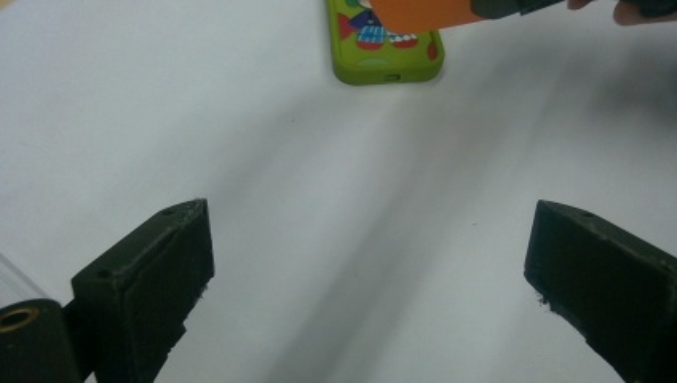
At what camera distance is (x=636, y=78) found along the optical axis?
0.787 ft

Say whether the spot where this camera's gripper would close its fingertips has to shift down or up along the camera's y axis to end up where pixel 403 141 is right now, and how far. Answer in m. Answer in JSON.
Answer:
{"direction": "up", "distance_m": 0.039}

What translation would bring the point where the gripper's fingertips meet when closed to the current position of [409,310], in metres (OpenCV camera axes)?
(0.027, 0.053, 0.064)

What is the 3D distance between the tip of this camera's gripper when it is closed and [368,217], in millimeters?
84

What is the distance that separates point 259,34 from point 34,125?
157mm

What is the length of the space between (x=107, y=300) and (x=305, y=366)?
0.129m

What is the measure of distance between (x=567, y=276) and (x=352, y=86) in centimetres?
18.4

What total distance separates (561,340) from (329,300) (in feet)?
0.387

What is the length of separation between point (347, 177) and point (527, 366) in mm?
133

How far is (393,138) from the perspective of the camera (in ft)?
0.714

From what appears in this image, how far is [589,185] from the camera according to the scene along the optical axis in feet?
0.679

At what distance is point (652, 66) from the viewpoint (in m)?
0.245

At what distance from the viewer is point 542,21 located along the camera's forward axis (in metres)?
0.260

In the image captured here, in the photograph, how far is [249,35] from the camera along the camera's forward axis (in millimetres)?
251

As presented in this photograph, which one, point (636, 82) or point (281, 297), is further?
point (636, 82)

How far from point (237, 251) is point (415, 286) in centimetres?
9.7

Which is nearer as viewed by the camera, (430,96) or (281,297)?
(281,297)

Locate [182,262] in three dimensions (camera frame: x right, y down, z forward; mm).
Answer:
(-34, 16, 76)

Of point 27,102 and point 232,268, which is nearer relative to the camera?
point 232,268

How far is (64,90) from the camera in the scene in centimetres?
23.0

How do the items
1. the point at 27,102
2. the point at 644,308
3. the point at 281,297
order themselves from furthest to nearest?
the point at 27,102 → the point at 281,297 → the point at 644,308

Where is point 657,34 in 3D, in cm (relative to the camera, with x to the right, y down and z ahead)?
(23.6, -11.7, 25.6)

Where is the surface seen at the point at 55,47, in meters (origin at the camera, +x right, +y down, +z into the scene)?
(-0.202, -0.103, 0.245)

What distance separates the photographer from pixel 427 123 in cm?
22.2

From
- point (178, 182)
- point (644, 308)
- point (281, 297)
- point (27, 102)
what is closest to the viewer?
point (644, 308)

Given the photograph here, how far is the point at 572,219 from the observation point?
7.8 centimetres

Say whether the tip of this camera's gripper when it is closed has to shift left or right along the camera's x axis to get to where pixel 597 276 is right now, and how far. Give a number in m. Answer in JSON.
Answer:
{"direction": "right", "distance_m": 0.045}
